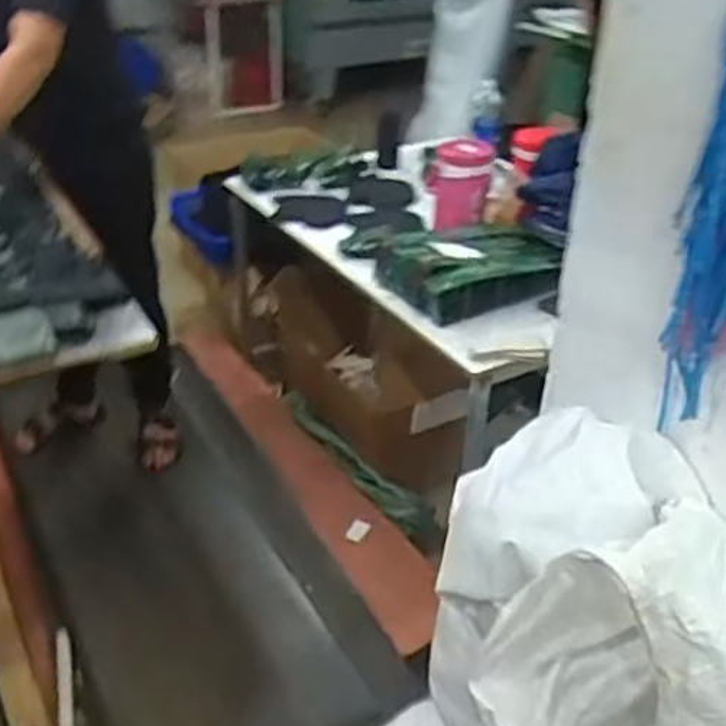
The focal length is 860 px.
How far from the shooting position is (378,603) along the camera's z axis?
6.930ft

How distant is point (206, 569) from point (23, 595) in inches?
17.96

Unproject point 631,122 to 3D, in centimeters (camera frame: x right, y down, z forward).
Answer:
(37.4, -33.7, 122.0)

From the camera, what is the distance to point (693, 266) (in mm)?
1165

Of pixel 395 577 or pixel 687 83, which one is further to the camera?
pixel 395 577

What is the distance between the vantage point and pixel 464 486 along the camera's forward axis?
1.40 meters

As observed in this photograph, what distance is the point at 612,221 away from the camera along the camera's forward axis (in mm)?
1367

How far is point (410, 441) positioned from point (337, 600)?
0.57 metres

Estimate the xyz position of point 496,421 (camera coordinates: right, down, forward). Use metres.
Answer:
(0.432, 0.189, 2.833)

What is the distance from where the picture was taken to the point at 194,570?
2268 mm

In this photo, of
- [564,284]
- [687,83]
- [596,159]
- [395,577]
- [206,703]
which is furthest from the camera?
[395,577]

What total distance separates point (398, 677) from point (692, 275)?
109.8 centimetres

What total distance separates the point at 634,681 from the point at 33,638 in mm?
1391

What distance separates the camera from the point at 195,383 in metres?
2.78

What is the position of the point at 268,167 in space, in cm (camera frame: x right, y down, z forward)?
(-30.0, -61.7, 269.2)

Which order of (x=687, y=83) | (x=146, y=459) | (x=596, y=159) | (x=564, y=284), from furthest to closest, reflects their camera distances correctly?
1. (x=146, y=459)
2. (x=564, y=284)
3. (x=596, y=159)
4. (x=687, y=83)

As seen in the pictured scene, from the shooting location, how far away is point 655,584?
3.266 ft

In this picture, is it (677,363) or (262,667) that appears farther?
(262,667)

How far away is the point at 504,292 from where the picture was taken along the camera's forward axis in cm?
194.7

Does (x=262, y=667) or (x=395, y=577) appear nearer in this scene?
(x=262, y=667)

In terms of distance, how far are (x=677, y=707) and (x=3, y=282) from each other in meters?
1.15

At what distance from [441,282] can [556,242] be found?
1.300 ft

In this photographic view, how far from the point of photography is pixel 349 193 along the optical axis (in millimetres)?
2615
